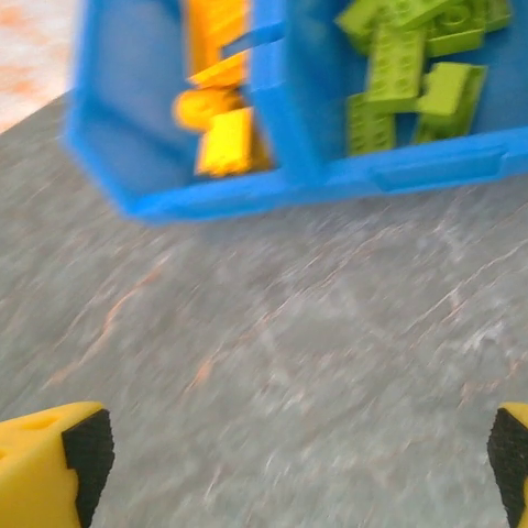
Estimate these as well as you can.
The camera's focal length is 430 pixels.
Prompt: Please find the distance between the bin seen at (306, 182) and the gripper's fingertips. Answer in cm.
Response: 19.2 cm

